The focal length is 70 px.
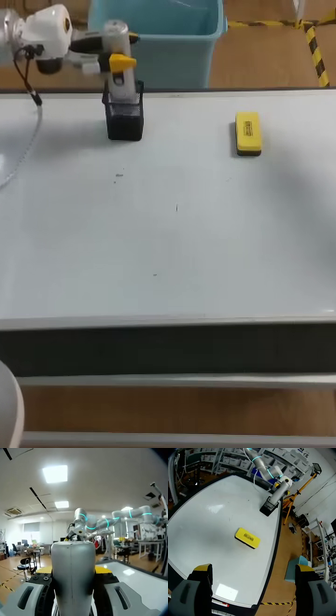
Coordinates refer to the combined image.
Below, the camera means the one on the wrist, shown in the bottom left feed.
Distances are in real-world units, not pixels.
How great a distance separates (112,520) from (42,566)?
2.903 metres

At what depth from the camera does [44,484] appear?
5.310 feet

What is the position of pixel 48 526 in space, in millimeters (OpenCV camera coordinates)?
(-2304, -367, 4392)

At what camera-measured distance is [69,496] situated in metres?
2.590

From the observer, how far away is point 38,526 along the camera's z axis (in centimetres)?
422.6

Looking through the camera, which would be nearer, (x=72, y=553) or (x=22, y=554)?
(x=72, y=553)

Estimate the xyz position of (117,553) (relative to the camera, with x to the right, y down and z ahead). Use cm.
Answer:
(128.6, 78.6, 250.4)

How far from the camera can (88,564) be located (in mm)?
70

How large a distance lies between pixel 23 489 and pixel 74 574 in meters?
2.676

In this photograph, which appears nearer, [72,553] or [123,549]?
[72,553]

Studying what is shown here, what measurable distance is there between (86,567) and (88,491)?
2739 millimetres

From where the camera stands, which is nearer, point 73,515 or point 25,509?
point 25,509

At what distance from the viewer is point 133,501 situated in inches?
113.96

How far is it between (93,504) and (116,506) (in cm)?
131.1

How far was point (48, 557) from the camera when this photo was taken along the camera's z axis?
3751 mm

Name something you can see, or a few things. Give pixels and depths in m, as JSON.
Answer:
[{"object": "probe", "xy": [73, 574], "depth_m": 0.064}]

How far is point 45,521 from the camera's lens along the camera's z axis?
173.74 inches

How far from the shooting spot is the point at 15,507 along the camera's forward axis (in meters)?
2.161
